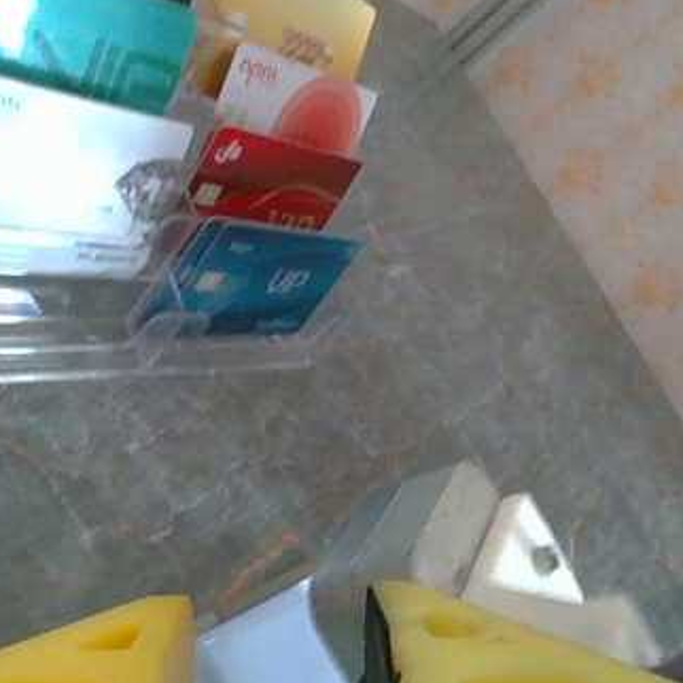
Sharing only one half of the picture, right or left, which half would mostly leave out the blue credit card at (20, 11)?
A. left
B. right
B. right
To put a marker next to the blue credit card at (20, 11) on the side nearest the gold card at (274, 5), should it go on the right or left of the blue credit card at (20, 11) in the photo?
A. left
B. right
B. right
